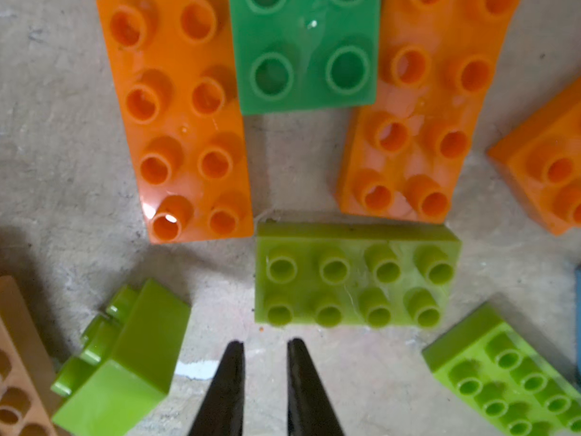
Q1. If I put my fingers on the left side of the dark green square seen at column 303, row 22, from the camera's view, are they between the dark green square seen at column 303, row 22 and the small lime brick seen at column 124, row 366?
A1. yes

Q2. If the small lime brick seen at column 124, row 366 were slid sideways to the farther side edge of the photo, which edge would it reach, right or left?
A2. right

